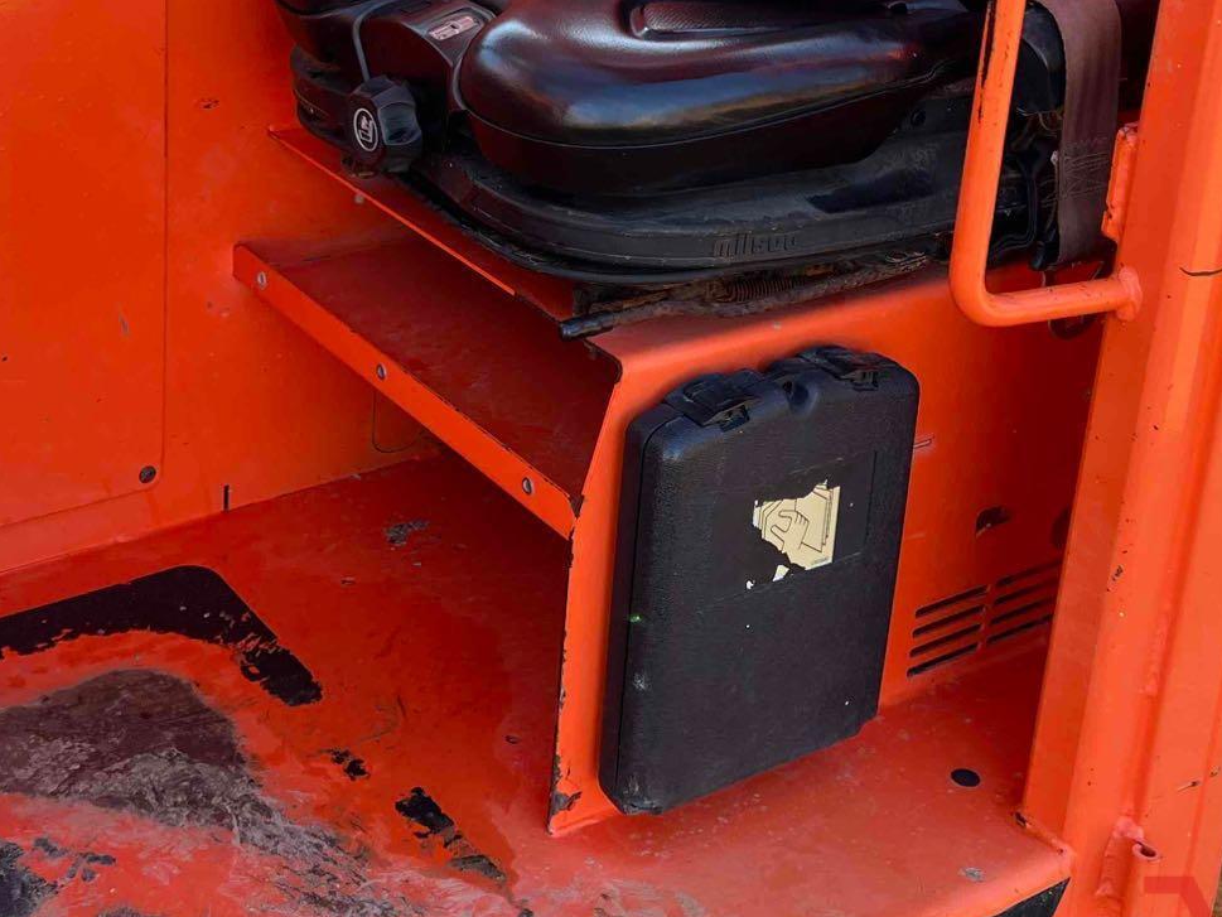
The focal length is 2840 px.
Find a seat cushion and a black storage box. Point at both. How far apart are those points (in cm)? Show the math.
Seat cushion: at (613, 32), depth ≈ 192.9 cm
Black storage box: at (752, 569), depth ≈ 189.5 cm
Offset in the image plane ≈ 37.1 cm
Depth offset = 192.9 − 189.5 = 3.4 cm
Distance = √(offset in the image plane² + depth offset²) = √(37.1² + 3.4²) = 37.3 cm
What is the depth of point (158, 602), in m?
2.212
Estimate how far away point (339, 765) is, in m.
2.039
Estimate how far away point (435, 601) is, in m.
2.242
